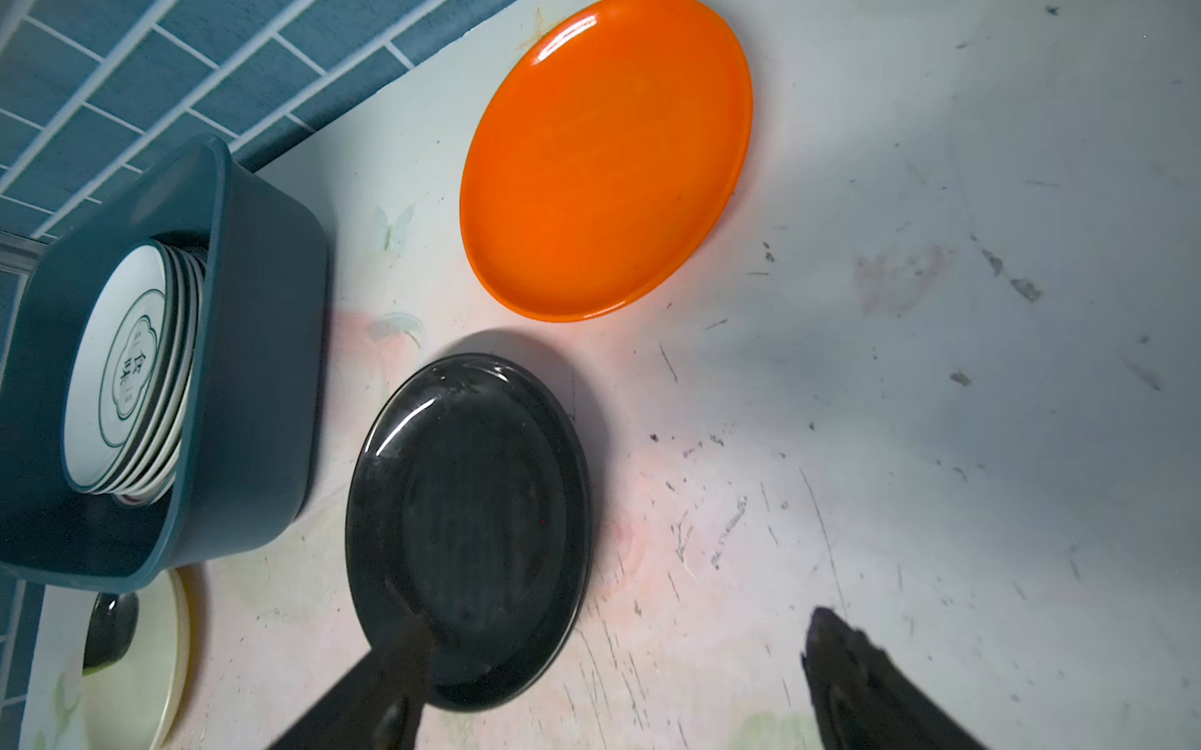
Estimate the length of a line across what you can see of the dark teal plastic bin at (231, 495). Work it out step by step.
Physical span ~ 25.1 cm
Edge pixels: (139, 587), (182, 147)
Span in the image = sqrt((182 - 139)**2 + (587 - 147)**2) = 442 px
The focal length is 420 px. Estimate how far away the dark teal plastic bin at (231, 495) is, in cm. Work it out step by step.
Depth = focal length * physical span / span in the image = 420 * 25.1 / 442 = 23.9 cm
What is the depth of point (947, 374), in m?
0.142
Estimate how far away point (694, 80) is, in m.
0.190
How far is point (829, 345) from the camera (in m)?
0.159
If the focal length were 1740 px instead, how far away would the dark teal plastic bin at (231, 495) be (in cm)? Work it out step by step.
Depth = focal length * physical span / span in the image = 1740 * 25.1 / 442 = 98.8 cm
